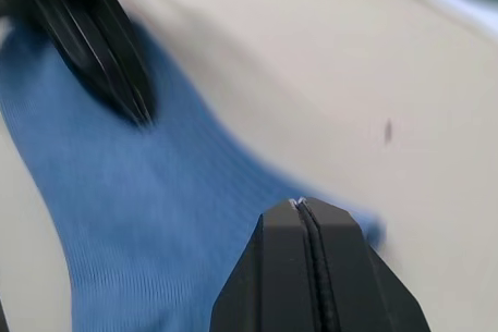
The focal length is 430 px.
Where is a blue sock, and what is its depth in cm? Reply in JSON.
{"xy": [156, 207], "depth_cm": 15.7}
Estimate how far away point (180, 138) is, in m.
0.180
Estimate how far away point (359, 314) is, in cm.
6.0
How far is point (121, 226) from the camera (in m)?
0.153
